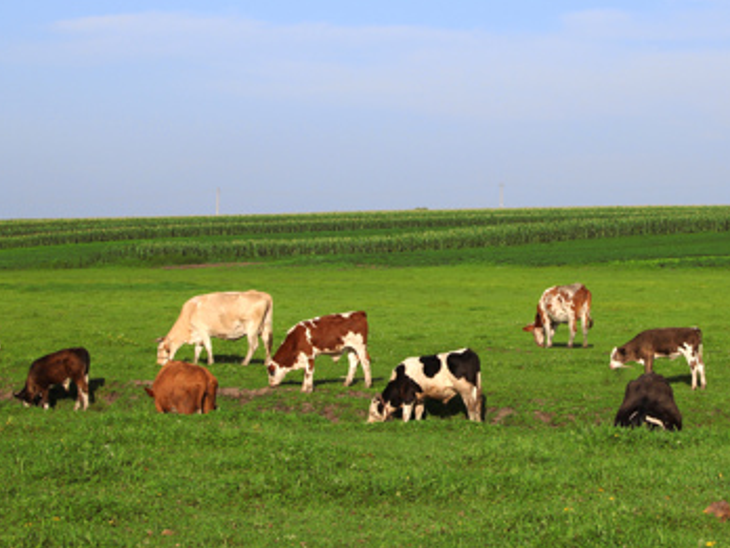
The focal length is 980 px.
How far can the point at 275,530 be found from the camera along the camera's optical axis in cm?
1185

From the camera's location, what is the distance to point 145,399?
868 inches

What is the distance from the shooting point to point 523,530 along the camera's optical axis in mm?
11320

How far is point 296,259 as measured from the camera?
75.0m

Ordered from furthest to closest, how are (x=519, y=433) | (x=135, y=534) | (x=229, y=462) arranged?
(x=519, y=433), (x=229, y=462), (x=135, y=534)

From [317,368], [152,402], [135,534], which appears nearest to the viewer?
[135,534]

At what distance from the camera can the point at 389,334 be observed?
106 feet

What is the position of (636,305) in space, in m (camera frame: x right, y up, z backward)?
(11.50, -1.36, -40.76)

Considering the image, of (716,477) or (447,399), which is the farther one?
(447,399)

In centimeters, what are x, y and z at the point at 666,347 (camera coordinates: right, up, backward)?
(712, -175, -2275)

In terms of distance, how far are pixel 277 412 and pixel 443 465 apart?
20.7ft

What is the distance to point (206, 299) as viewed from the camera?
26.9m

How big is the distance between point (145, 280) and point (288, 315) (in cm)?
2415

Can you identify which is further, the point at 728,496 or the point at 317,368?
the point at 317,368

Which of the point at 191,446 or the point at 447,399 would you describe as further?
the point at 447,399

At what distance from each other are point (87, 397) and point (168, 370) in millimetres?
2247

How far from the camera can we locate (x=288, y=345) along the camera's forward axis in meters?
23.1

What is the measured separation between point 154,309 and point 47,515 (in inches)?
1176

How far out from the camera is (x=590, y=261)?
6488cm

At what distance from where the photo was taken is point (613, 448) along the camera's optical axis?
15.6m

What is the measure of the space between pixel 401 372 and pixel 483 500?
6768mm

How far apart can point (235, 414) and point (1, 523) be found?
770cm

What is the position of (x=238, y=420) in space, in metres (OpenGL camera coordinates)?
(-2.34, -2.74, -18.80)
